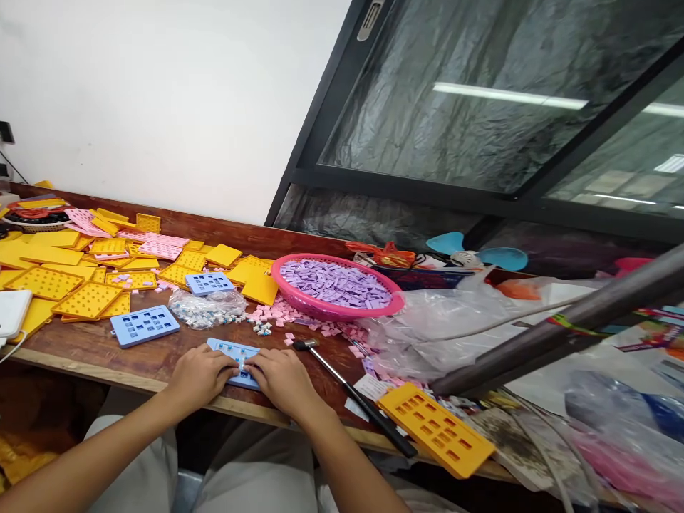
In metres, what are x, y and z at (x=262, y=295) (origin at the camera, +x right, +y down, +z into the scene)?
(-0.206, 0.152, 0.650)

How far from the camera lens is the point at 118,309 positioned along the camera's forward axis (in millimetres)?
368

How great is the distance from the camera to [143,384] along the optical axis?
279 millimetres

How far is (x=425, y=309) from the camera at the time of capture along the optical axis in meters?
0.626

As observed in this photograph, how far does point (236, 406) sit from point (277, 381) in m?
0.098

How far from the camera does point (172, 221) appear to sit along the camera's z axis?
28.66 inches

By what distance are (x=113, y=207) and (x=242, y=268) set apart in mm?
635

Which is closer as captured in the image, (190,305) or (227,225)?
(190,305)

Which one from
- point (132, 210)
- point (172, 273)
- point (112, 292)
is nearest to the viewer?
point (112, 292)

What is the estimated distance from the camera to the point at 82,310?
303 millimetres

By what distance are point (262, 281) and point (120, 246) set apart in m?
0.519

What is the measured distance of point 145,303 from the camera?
43.8cm

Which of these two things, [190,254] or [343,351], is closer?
[343,351]

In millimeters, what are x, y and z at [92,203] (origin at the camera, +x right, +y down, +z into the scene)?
(-931, -301, 586)

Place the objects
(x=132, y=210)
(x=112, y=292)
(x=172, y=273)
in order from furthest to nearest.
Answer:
(x=132, y=210), (x=172, y=273), (x=112, y=292)

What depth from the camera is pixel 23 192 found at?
441 mm

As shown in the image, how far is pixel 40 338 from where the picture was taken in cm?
22.6

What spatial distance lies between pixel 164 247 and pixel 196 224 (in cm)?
18.1

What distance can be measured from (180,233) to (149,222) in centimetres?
14.8

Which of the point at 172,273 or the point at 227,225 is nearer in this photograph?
the point at 172,273

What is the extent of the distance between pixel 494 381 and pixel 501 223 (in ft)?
2.647

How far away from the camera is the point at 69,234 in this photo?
0.447m

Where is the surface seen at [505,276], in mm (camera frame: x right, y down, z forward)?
(592, 108, 1406)
